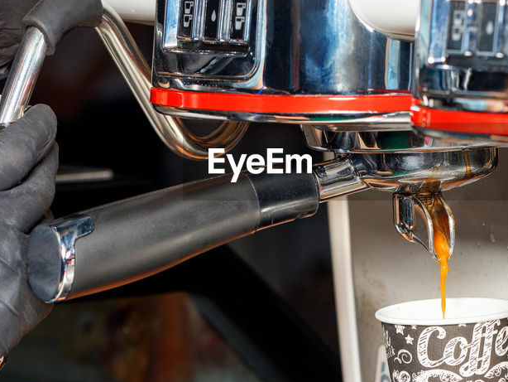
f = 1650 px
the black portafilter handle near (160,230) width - 4.5 cm
